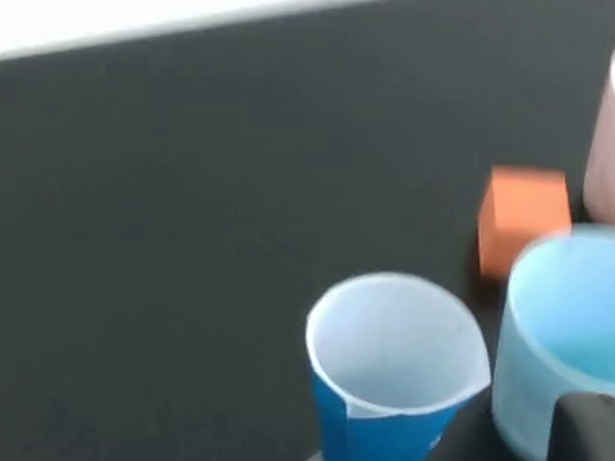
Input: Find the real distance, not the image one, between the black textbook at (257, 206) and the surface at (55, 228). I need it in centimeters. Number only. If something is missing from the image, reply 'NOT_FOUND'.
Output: NOT_FOUND
